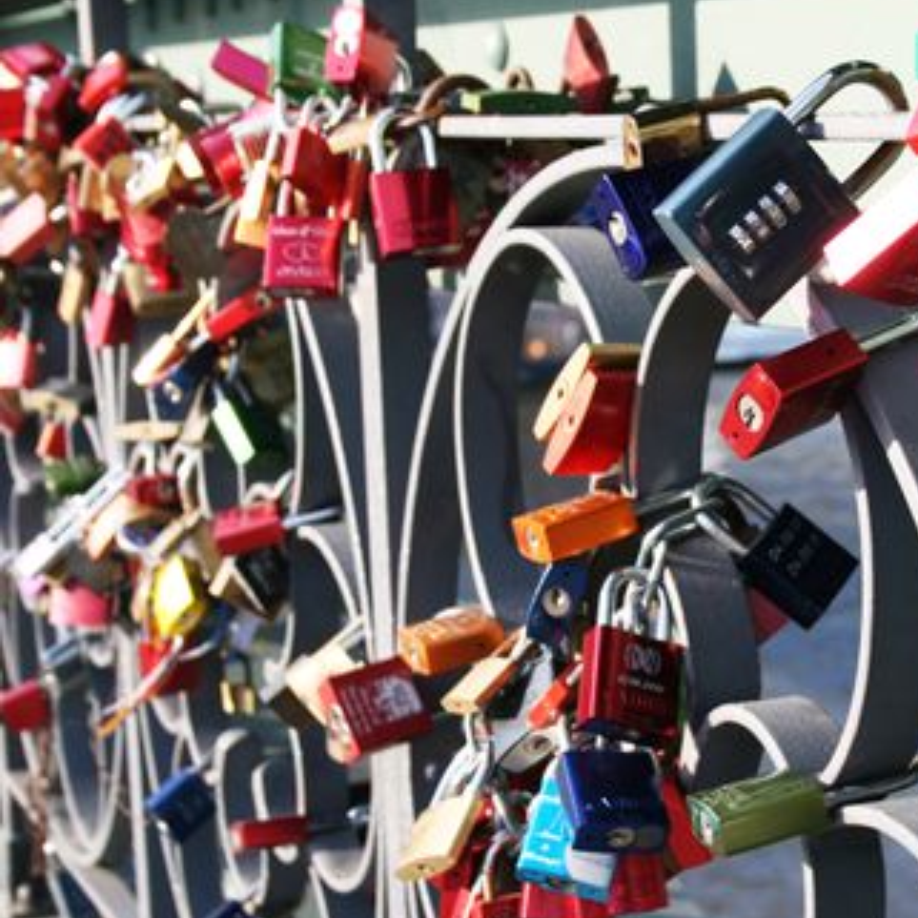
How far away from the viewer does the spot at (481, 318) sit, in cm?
131.4 cm
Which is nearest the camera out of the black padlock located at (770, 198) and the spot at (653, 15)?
The black padlock located at (770, 198)
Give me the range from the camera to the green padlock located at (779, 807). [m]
1.062 m
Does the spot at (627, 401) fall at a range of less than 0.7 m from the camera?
No
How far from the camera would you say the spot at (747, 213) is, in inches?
38.3 in
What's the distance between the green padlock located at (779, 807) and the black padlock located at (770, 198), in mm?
199 mm
